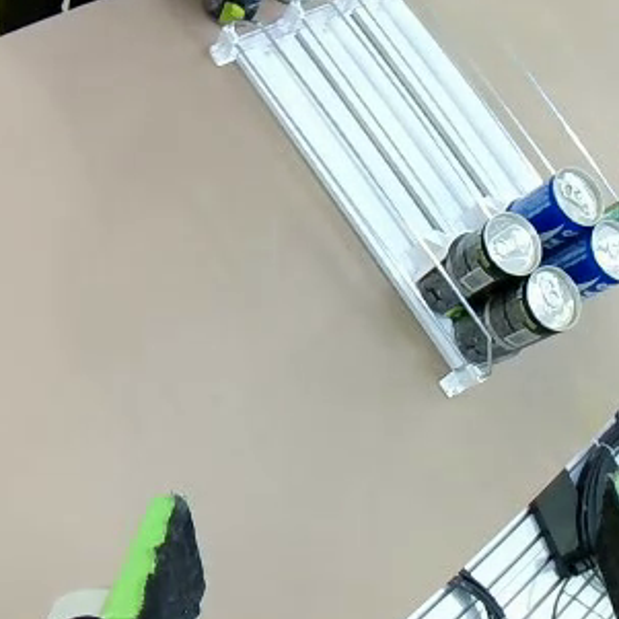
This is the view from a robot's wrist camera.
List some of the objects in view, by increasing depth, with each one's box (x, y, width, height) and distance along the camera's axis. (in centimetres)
black soda can: [417, 212, 124, 103]; 55.1 cm
black soda can: [454, 265, 128, 99]; 55.9 cm

